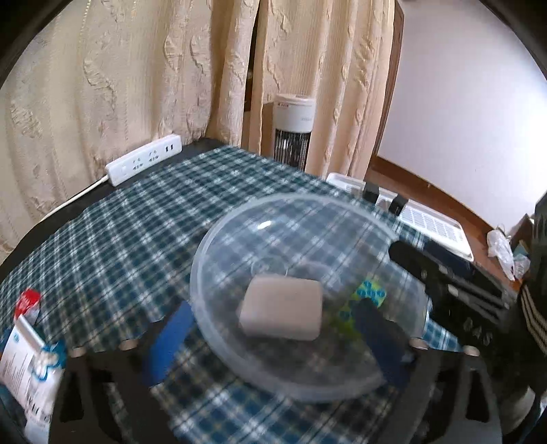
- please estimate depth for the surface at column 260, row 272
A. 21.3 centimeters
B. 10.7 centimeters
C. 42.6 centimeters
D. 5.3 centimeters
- A.
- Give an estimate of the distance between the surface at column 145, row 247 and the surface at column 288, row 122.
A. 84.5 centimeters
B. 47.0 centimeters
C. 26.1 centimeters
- B.
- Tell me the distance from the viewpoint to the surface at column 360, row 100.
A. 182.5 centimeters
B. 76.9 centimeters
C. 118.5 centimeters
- B.
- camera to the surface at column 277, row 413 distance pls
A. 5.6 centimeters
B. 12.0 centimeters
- B.
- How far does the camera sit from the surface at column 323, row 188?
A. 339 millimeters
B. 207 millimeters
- A.
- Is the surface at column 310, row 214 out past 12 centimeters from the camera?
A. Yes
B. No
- A.
